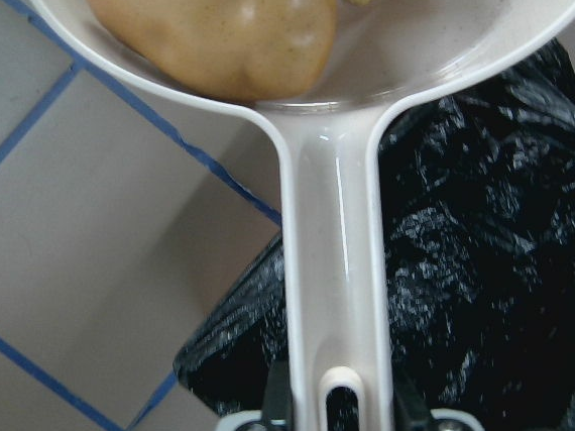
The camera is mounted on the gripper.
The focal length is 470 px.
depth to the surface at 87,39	0.150 m
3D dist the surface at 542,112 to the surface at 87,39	0.259 m
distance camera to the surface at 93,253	0.423 m
